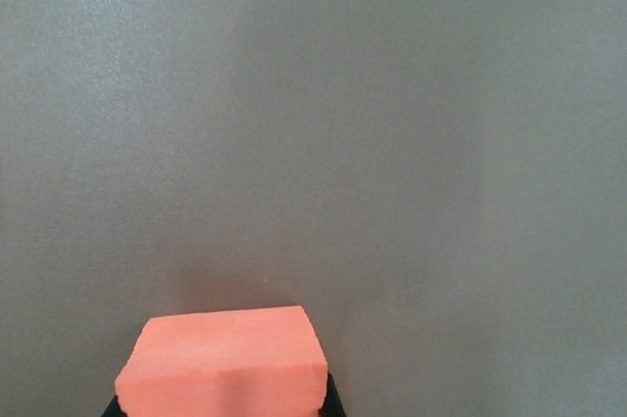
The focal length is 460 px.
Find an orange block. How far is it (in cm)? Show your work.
Pixel: (221, 390)
Edge pixels: (122, 407), (318, 407)
Size in pixels = 318 - 122 = 196 px
True size ≈ 5.3 cm
Distance from the camera = focal length * true size / size in pixels = 460 * 5.3 / 196 = 12.4 cm
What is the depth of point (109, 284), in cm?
18.1
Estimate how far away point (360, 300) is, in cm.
18.9
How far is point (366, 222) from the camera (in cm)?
18.7
